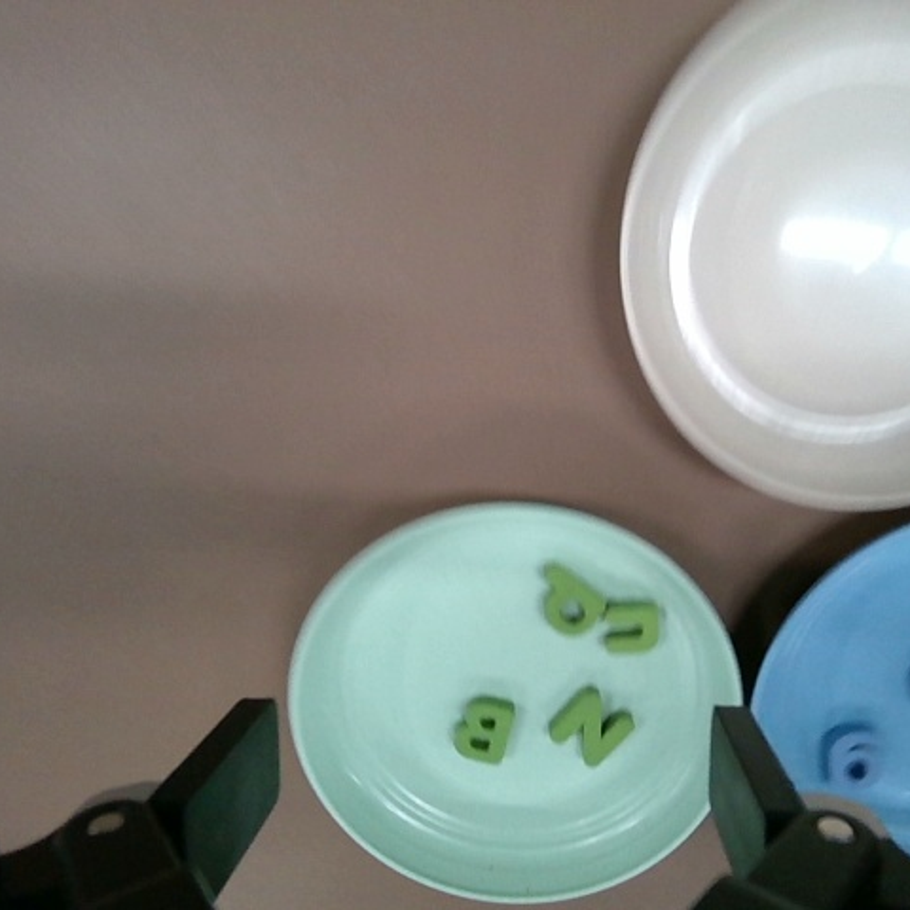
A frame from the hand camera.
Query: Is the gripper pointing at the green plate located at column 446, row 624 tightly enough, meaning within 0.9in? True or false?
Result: False.
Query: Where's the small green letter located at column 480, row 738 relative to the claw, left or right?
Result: Left.
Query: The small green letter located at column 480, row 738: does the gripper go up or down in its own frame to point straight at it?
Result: The gripper should go down.
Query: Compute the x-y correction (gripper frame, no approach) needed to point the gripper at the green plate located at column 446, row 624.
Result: Shift 1.3in to the left and 1.0in down.
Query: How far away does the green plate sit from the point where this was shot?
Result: I'd say 13.2in.
